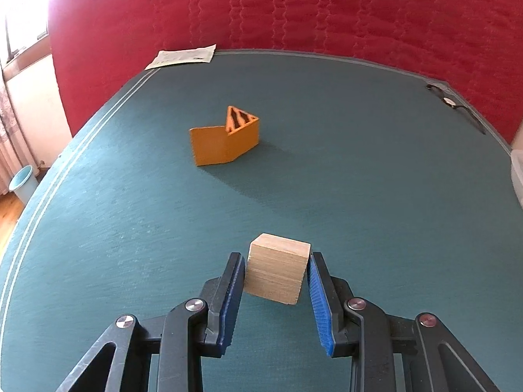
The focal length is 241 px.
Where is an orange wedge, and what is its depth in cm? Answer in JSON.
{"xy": [224, 141], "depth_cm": 19.7}
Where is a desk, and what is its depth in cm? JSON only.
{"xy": [375, 165], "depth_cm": 22.8}
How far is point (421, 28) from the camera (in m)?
0.414
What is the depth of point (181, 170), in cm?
20.5
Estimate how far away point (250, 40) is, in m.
0.469
